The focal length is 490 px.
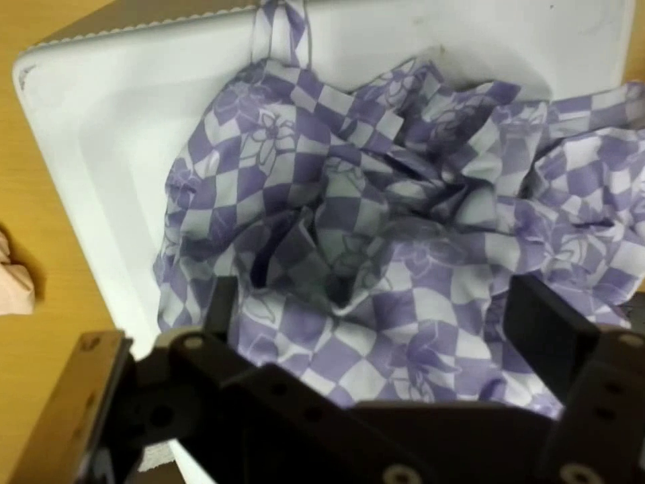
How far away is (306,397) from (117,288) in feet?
0.751

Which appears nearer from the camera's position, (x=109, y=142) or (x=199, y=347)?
(x=199, y=347)

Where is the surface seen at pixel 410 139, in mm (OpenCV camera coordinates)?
(39, -46, 223)

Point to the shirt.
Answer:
(429, 336)

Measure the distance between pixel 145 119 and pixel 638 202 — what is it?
0.229 meters

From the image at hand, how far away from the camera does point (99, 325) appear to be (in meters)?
0.520

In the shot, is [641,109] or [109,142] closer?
[641,109]

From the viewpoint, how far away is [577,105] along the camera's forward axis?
0.701ft

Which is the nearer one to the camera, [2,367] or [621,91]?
[621,91]

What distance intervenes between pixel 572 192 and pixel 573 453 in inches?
6.82

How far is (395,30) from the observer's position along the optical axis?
0.207 m

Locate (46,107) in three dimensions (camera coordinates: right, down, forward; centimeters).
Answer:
(-13.1, -6.4, 22.6)

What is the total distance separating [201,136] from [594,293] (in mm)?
196

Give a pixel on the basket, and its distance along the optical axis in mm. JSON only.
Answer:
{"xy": [92, 134], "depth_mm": 234}

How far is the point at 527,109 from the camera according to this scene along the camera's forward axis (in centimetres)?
21.3

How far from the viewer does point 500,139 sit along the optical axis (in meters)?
0.214

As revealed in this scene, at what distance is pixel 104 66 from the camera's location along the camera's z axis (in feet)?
0.719

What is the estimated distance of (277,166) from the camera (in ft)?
0.716

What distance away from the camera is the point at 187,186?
0.230m
